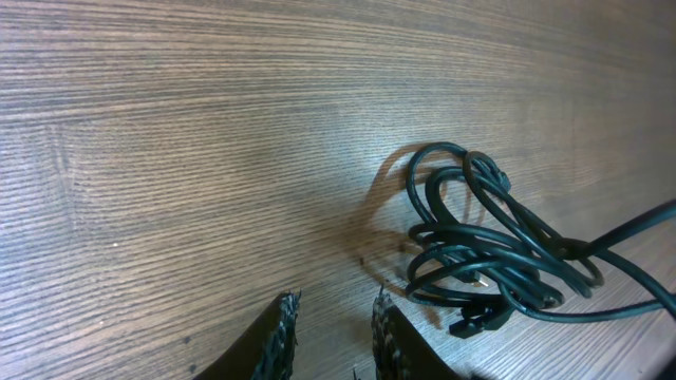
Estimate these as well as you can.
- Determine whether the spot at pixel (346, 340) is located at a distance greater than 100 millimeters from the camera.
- Yep
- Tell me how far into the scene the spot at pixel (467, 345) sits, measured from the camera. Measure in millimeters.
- About 279 millimeters
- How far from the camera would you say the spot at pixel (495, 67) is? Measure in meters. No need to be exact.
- About 0.29 meters
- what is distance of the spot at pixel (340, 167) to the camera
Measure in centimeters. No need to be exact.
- About 21 centimeters
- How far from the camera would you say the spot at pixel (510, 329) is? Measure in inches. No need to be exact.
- About 12 inches
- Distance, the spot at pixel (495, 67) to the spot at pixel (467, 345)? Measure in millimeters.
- About 235 millimeters
